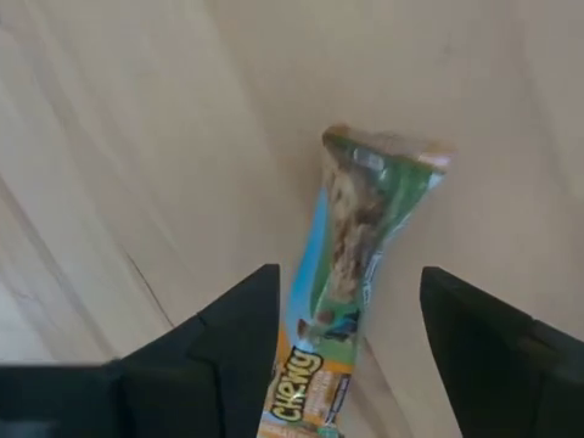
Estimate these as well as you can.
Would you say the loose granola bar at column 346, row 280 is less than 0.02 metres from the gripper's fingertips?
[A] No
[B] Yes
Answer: A
